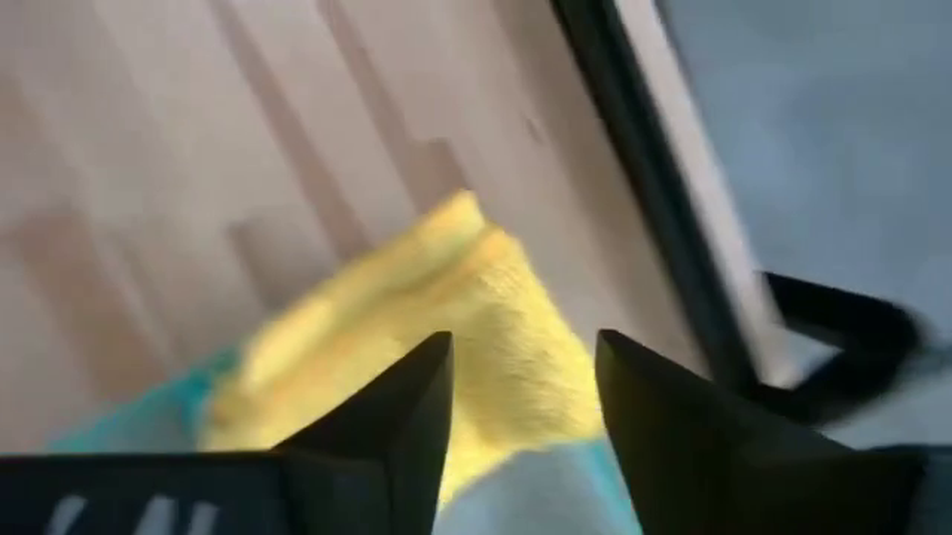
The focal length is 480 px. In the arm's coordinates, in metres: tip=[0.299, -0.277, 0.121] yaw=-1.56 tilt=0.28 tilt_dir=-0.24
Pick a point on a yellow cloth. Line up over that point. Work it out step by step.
Yellow cloth: pixel (448, 280)
Spot straight below the gripper: (498, 304)
Gap right in the image: about -0.018 m
Gap up in the image: about 0.009 m
Image right, in the arm's axes = (cos(yaw), sin(yaw)) = (cos(-1.56), sin(-1.56)) = (0.011, -1.000)
Image up, in the arm's axes = (-sin(yaw), cos(yaw)) = (1.000, 0.011)
Move = gap right * image right + gap up * image up = -0.018 * (0.011, -1.000) + 0.009 * (1.000, 0.011) = (0.009, 0.018) m
New position = tip + move = (0.299, -0.277) + (0.009, 0.018) = (0.308, -0.259) m
Distance to move = sqrt(0.009^2 + 0.018^2) = 0.02012 m
Lined up to begin with (within 0.02 m)? 0.02012 >= 0.02, so no
